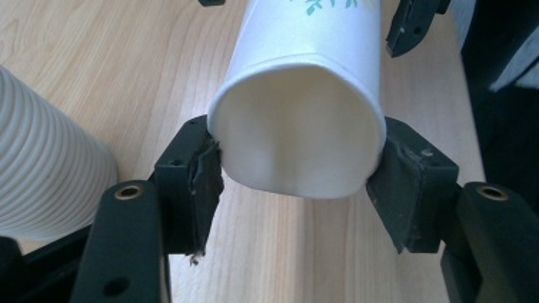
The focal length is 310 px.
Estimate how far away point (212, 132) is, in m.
0.095
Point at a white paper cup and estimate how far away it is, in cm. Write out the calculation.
Location: (296, 117)
Edge pixels: (223, 85), (378, 85)
Size in pixels = 378 − 223 = 155 px
Actual size ≈ 4.3 cm
Distance from the camera = focal length × actual size / size in pixels = 310 × 4.3 / 155 = 8.6 cm
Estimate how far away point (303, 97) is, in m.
0.089
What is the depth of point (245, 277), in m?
0.180
